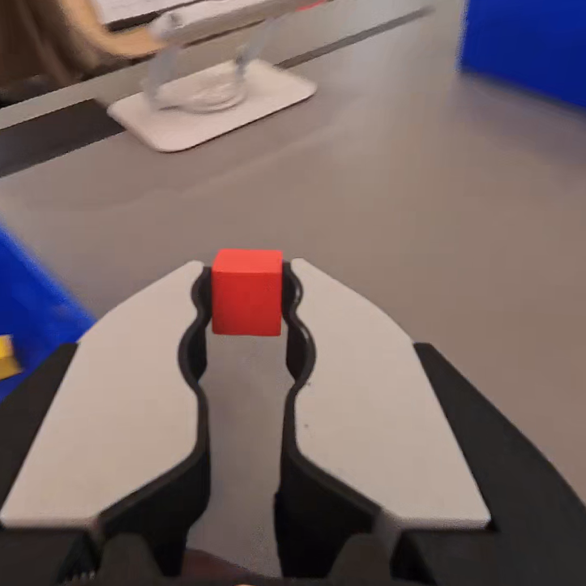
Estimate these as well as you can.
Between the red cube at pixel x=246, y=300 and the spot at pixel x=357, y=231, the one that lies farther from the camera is the spot at pixel x=357, y=231.
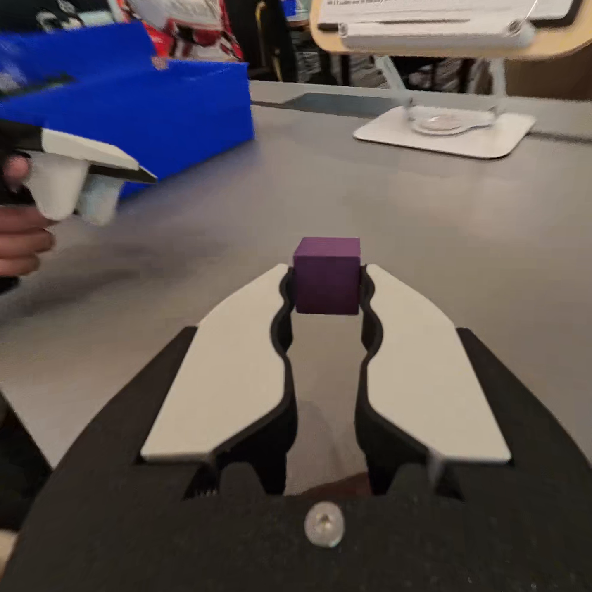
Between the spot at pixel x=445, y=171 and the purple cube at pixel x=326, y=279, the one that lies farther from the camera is the spot at pixel x=445, y=171.
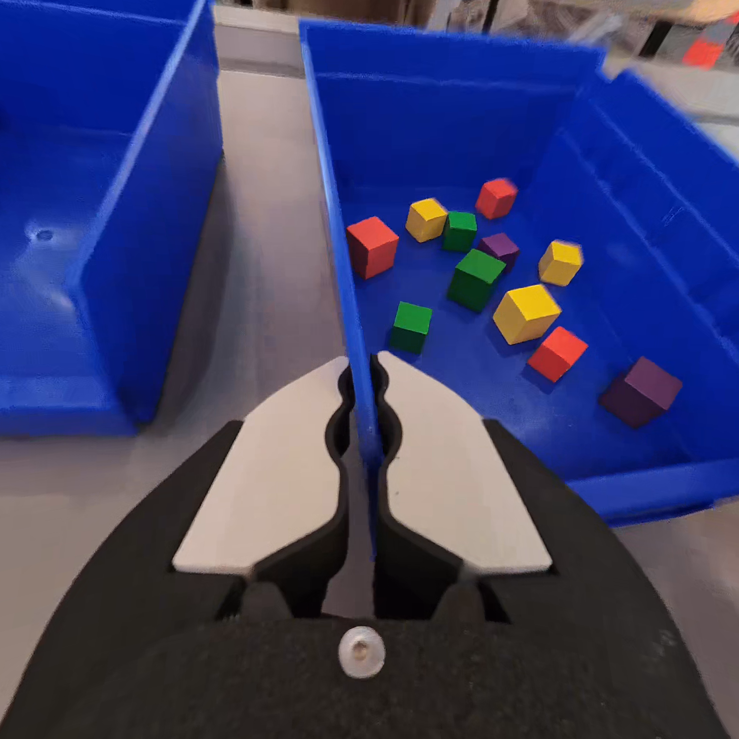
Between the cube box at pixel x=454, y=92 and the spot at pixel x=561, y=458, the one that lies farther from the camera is the cube box at pixel x=454, y=92.
